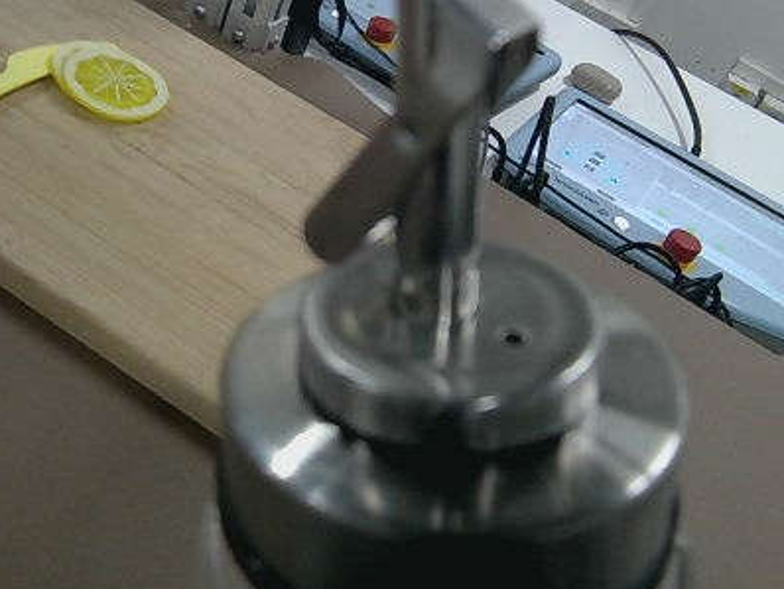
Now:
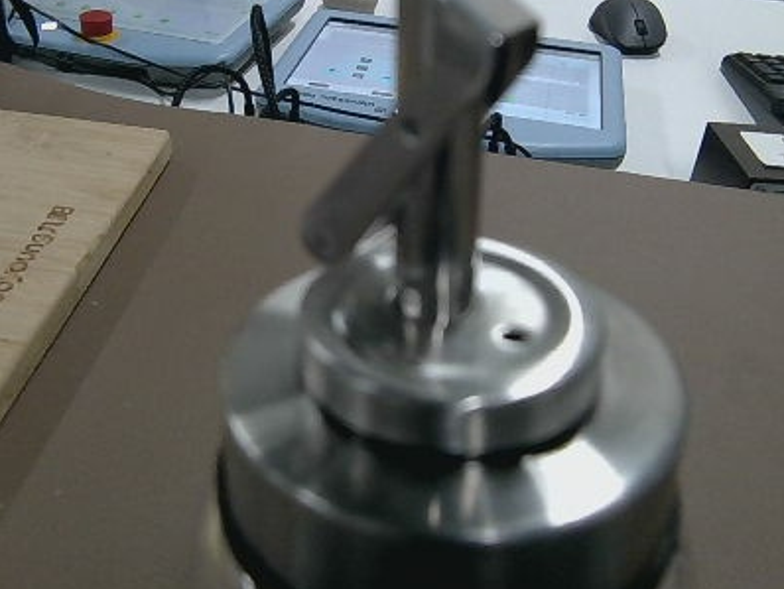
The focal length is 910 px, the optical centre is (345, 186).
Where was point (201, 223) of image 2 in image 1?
hidden
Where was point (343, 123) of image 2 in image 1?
[569, 213]
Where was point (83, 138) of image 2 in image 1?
hidden
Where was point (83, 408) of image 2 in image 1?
hidden
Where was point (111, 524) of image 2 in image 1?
hidden
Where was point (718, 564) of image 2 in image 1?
out of view
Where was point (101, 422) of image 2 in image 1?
hidden
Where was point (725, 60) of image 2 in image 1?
out of view
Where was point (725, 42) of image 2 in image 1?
out of view
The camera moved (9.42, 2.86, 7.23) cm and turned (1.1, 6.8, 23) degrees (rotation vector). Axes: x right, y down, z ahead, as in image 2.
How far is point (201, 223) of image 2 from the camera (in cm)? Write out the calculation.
In image 1: hidden, so can't triangulate
Depth by eye ≈ 44.4 cm
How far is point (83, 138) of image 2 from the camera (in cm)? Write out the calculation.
In image 1: hidden, so can't triangulate
Depth by eye ≈ 47.3 cm
